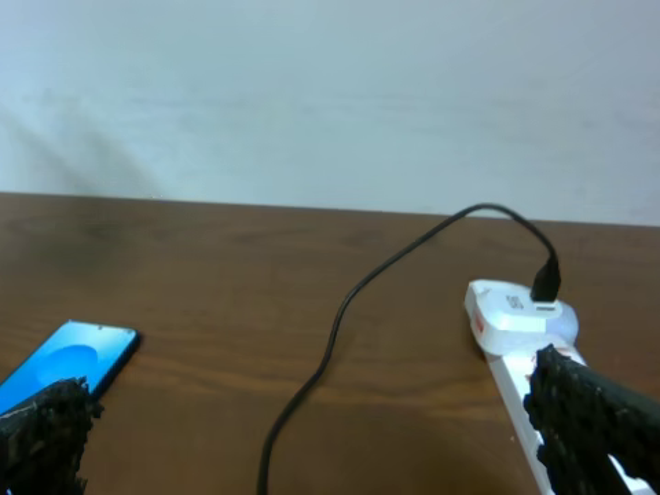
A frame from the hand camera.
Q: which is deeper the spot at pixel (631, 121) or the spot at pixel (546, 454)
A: spot at pixel (631, 121)
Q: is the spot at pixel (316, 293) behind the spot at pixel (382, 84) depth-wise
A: Nope
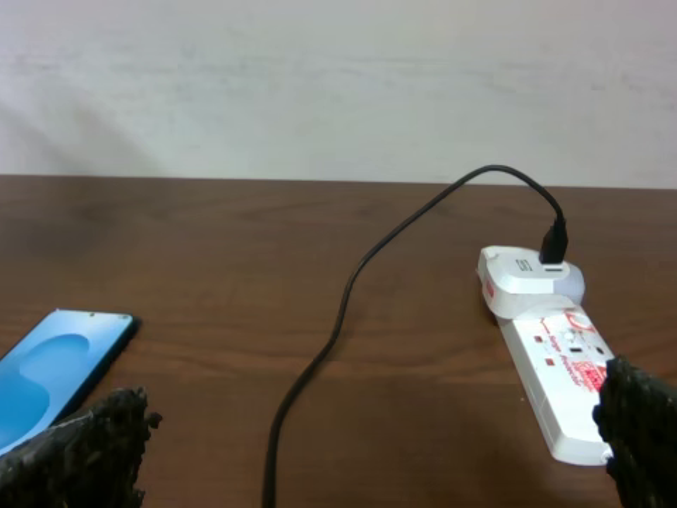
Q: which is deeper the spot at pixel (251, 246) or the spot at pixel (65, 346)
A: spot at pixel (251, 246)
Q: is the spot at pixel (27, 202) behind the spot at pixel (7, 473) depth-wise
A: Yep
